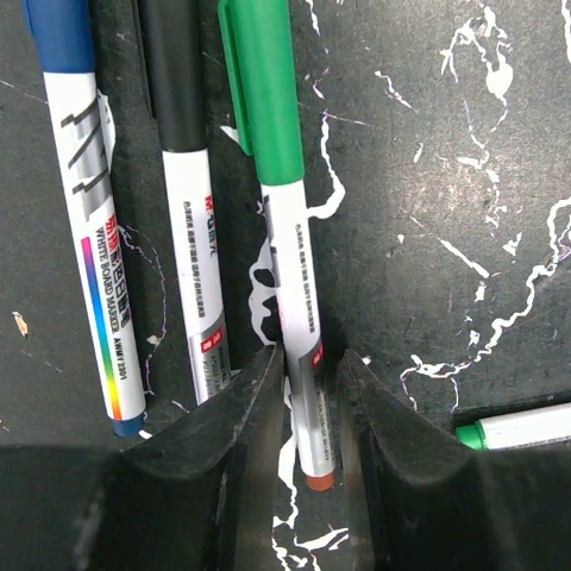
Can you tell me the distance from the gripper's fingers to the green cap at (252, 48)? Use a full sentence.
The straight-line distance between the gripper tips and the green cap at (252, 48) is 0.083 metres.
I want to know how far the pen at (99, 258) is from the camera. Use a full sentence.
Seen from the camera, the pen at (99, 258) lies at a depth of 0.123 metres.
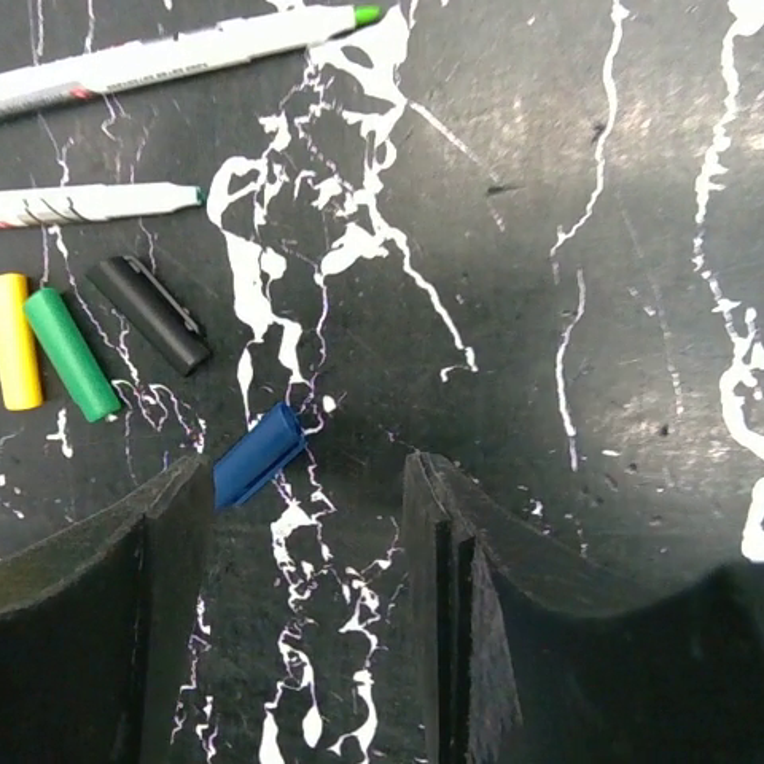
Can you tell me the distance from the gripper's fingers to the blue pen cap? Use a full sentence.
The straight-line distance between the gripper tips and the blue pen cap is 0.051 metres.
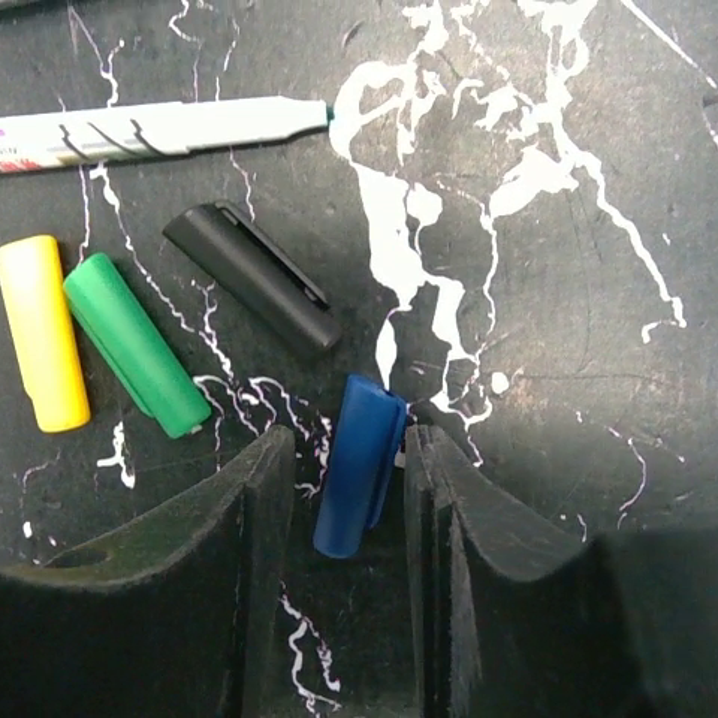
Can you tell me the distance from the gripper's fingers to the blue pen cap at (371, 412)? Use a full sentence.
The straight-line distance between the gripper tips and the blue pen cap at (371, 412) is 0.010 metres.
